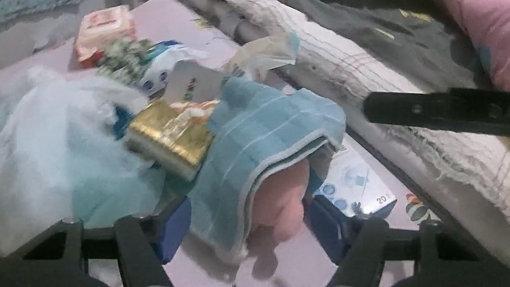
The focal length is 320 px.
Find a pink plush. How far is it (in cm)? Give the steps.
Position in the image: (277, 205)
Edges: (254, 195), (301, 201)
Size in pixels = sqrt((301 - 254)**2 + (201 - 195)**2) = 47 px
Real size ~ 3.5 cm
Depth = focal length * real size / size in pixels = 320 * 3.5 / 47 = 23.8 cm
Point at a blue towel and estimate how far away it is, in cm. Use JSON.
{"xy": [265, 130], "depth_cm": 23.9}
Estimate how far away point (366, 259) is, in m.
0.07
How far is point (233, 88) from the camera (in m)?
0.31
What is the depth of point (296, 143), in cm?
22.5
